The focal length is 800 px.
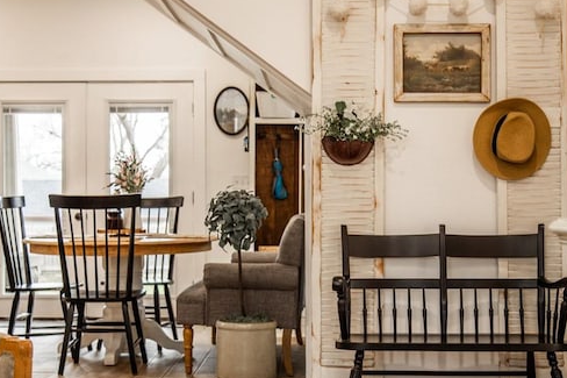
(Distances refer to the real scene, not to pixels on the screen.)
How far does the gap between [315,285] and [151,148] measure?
349cm

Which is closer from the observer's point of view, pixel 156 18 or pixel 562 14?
pixel 562 14

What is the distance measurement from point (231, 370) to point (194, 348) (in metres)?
1.25

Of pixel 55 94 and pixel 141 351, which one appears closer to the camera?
pixel 141 351

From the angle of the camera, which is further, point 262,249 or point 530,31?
point 262,249

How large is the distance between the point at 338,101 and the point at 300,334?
2.26m

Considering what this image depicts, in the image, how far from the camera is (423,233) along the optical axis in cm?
365

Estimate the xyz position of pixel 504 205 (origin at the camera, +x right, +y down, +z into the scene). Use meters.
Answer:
(1.01, 0.07, 3.61)

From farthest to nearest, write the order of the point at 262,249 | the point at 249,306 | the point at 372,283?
the point at 262,249 → the point at 249,306 → the point at 372,283

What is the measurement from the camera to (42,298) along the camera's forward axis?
684cm

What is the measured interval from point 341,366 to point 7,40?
4.67 meters

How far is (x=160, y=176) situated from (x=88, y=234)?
0.80m

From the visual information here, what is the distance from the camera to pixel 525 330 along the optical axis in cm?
360

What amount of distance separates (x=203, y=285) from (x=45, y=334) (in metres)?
1.39

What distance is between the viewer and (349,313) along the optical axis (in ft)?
10.8

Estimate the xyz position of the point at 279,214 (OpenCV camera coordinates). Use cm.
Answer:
(-4, 22, 688)

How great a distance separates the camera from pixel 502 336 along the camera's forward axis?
3405 mm

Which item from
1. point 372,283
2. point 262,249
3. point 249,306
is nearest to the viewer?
point 372,283

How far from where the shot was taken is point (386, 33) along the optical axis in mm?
3667

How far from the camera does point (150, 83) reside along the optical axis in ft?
22.3

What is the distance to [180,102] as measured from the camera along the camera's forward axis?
6779mm

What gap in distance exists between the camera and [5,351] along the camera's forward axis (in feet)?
7.98

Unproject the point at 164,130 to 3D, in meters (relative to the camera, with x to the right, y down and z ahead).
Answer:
(-1.02, -0.50, 6.81)
